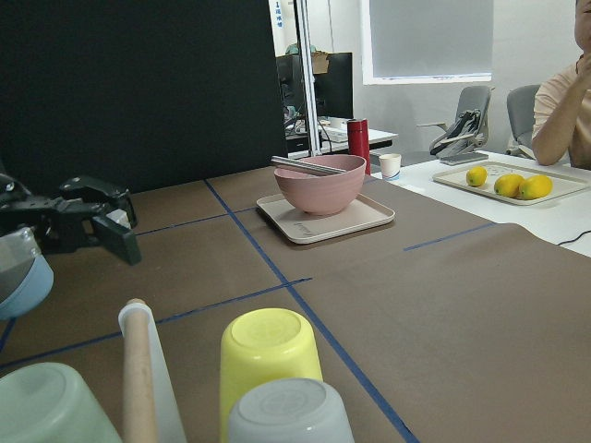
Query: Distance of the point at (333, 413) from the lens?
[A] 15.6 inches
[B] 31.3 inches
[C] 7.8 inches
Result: C
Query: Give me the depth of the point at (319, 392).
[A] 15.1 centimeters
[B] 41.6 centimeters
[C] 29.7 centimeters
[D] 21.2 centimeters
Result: D
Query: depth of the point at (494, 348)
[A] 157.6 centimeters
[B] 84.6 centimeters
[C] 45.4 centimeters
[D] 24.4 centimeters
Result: C
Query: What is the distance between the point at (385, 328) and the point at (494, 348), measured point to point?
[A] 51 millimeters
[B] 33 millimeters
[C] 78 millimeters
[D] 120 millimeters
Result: D
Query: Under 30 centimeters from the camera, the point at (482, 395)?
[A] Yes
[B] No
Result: B
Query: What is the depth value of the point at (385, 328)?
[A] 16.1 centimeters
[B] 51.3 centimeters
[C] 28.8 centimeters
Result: B
